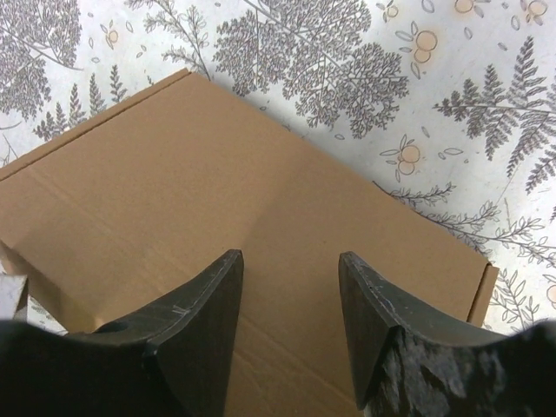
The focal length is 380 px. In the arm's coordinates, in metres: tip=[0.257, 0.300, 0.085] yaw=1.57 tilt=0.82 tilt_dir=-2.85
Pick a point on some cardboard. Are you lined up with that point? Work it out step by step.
Cardboard: at (179, 180)
Going straight down, the gripper lands at: (301, 250)
Offset right in the picture ≈ -0.056 m
Offset up in the picture ≈ 0.032 m
Picture right, in the arm's axes = (cos(yaw), sin(yaw)) = (cos(1.57), sin(1.57)) = (0.001, 1.000)
Picture up, in the arm's axes = (-sin(yaw), cos(yaw)) = (-1.000, 0.001)
Move = offset right × picture right + offset up × picture up = -0.056 × (0.001, 1.000) + 0.032 × (-1.000, 0.001) = (-0.032, -0.056) m
Goal = tip + move = (0.257, 0.300) + (-0.032, -0.056) = (0.225, 0.244) m
Length of the move = √((-0.032)² + (-0.056)²) = 0.064 m
Lined up (within 0.02 m)? 0.064 ≥ 0.02, so no
